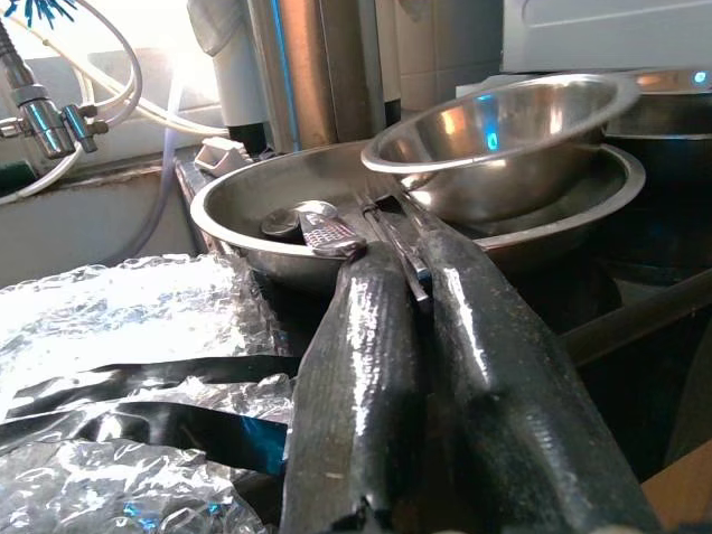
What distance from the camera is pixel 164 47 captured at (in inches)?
19.65

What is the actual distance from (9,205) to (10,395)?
1.520 ft

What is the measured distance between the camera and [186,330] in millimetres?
128

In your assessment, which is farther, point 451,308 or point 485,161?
point 485,161

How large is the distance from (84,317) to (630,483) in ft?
0.440

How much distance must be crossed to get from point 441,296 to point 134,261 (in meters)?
0.120

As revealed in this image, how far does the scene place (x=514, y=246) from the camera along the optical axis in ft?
0.434

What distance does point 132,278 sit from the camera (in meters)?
0.143

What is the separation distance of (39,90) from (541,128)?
1.168ft

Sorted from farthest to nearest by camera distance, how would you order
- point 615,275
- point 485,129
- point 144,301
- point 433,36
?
point 433,36 > point 485,129 > point 615,275 > point 144,301

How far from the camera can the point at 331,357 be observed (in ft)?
0.207

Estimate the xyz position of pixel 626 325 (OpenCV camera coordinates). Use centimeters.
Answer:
(8.8, 1.9, 14.6)

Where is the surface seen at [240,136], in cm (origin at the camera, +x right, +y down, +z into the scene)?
(-12.0, -13.6, 46.2)

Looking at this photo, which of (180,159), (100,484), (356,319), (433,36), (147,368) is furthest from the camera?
(433,36)

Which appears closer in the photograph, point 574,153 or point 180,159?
point 574,153

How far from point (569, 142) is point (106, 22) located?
0.389 metres

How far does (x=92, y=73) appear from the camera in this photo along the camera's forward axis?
0.450m

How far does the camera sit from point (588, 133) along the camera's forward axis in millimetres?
158

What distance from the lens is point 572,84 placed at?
205mm

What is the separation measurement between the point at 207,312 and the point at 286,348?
0.026 metres

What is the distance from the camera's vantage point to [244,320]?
0.447 ft

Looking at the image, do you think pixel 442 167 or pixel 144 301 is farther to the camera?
pixel 442 167

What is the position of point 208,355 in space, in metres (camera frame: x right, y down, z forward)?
(-0.040, 0.024, 0.122)
